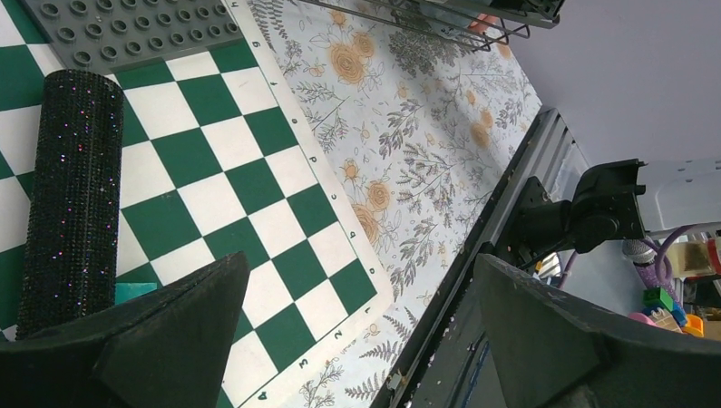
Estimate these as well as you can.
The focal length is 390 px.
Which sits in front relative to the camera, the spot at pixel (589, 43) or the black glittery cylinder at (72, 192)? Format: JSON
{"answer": "black glittery cylinder at (72, 192)"}
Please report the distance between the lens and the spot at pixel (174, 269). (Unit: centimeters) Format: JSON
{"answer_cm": 25.1}
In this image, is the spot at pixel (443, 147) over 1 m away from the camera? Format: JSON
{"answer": false}
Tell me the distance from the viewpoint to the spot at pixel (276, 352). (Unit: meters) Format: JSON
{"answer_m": 0.277}
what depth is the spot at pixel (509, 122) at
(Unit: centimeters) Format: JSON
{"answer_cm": 59.0}
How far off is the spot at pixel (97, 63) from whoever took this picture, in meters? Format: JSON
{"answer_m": 0.249}
